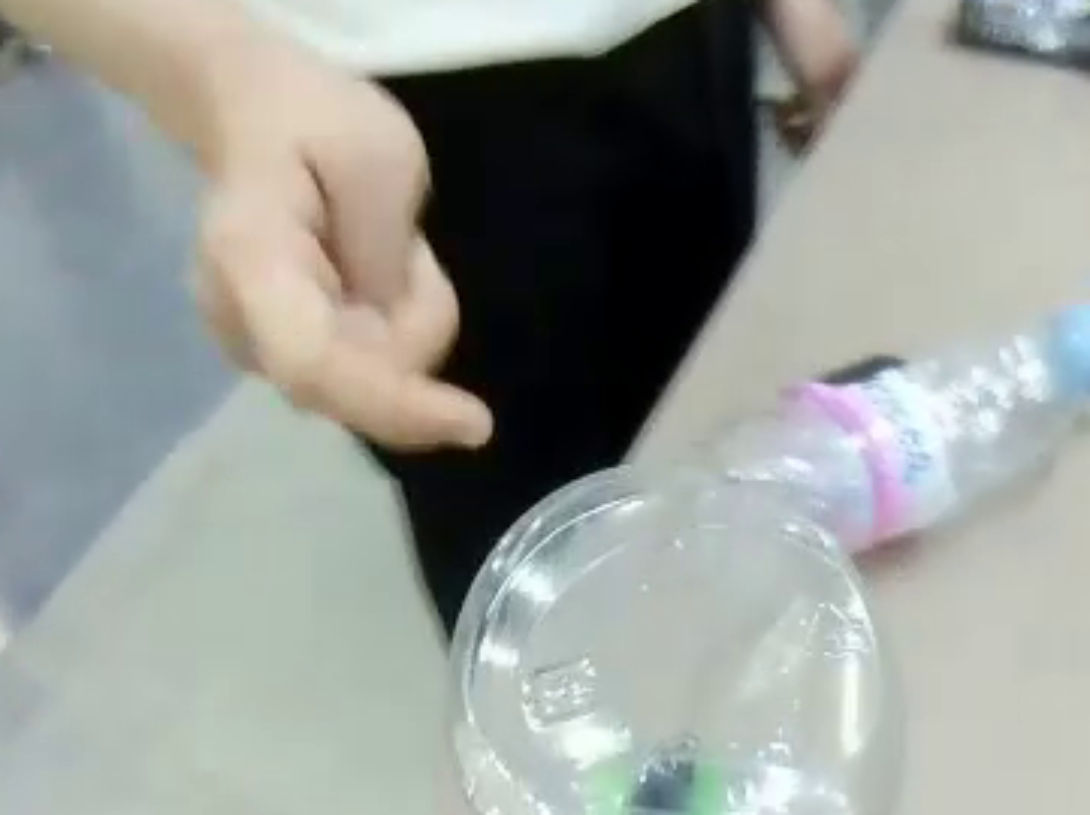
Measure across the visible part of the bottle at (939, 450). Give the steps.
Real span ≈ 5.0 cm
Edge pixels: (908, 364), (962, 512)
Span in the image = √((962 − 908)² + (512 − 364)²) = 158 px
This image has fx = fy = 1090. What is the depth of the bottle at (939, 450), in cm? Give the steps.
Distance from the camera = focal length × real span ÷ span in the image = 1090 × 5.0 ÷ 158 = 34.5 cm
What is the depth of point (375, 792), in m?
1.304
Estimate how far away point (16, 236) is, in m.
2.311
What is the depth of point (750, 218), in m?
0.648
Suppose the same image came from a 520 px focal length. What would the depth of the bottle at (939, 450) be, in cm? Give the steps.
Distance from the camera = focal length × real span ÷ span in the image = 520 × 5.0 ÷ 158 = 16.5 cm
